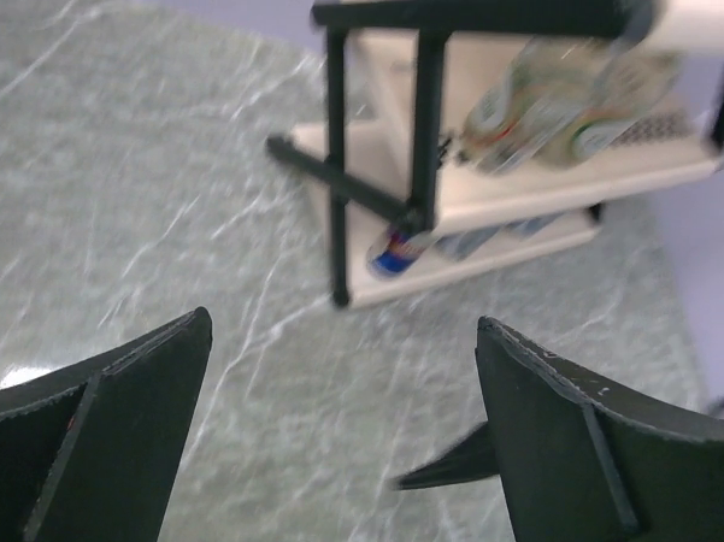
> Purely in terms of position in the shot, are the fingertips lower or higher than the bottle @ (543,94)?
Lower
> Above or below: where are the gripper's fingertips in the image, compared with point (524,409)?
Above
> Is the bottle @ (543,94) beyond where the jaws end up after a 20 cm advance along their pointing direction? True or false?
True
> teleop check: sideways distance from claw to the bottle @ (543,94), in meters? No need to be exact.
Right 0.14 m
